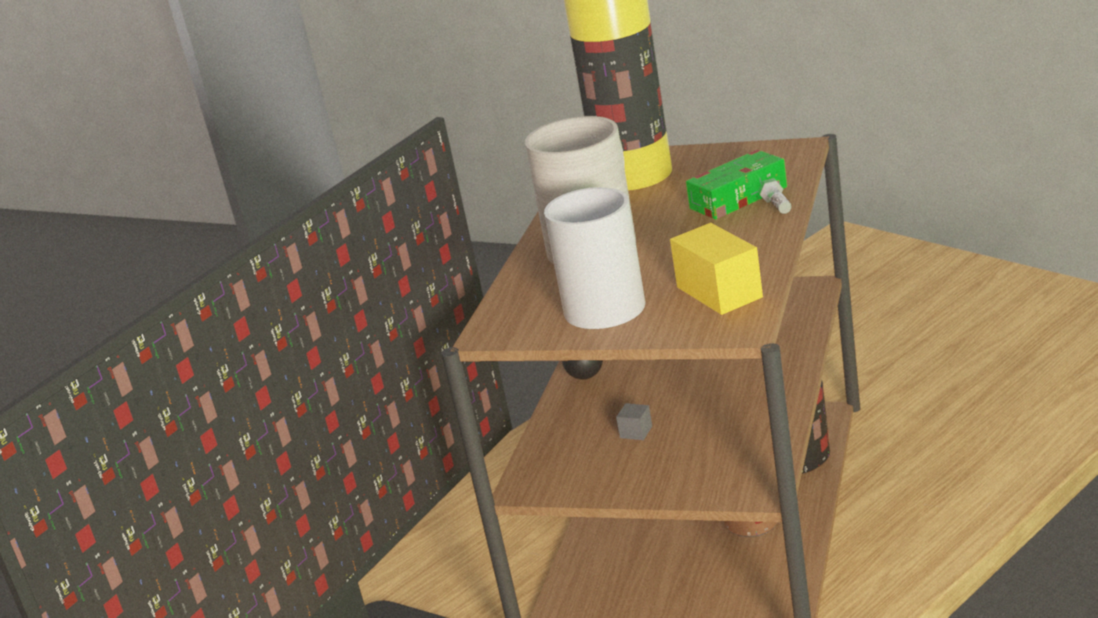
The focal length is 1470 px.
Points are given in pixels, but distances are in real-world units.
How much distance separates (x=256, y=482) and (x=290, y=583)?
101 mm

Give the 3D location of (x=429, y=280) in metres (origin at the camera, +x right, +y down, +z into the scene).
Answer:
(-0.106, -0.025, 1.303)

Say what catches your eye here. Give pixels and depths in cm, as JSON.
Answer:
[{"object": "box", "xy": [734, 183], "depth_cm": 131.7}, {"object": "bolt", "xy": [774, 195], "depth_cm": 130.9}]

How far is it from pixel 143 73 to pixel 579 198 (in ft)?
11.18

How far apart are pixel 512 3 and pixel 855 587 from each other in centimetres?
252.0

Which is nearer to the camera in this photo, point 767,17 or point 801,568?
point 801,568

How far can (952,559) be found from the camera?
1343mm

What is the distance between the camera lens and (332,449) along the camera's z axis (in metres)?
1.22

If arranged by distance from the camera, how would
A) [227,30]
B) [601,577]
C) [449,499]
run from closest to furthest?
[601,577]
[449,499]
[227,30]

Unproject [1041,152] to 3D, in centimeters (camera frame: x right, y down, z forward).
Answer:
(106.4, -33.8, 318.2)

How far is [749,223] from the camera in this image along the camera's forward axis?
4.270 ft

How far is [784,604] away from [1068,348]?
518mm

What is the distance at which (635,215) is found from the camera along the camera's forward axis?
4.454 feet

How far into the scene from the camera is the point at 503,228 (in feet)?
13.07

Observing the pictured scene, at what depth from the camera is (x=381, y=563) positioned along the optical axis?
58.65 inches

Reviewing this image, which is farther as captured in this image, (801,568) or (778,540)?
(778,540)

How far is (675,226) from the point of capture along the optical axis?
1.32 metres

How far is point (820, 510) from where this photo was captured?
142.6cm
